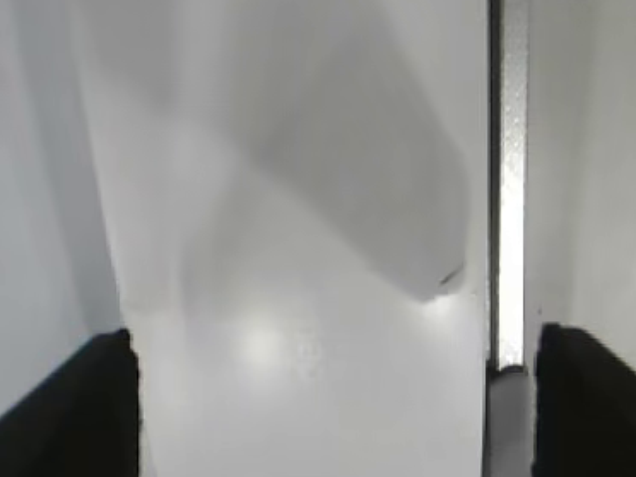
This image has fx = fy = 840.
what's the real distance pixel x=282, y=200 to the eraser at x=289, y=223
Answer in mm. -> 4 mm
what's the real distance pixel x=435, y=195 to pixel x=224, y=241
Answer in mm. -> 35 mm
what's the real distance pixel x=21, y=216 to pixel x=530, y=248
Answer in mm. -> 107 mm
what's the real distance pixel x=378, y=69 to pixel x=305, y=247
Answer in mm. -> 31 mm
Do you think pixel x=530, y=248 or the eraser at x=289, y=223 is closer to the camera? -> The eraser at x=289, y=223
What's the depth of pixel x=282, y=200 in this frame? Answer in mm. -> 133 mm
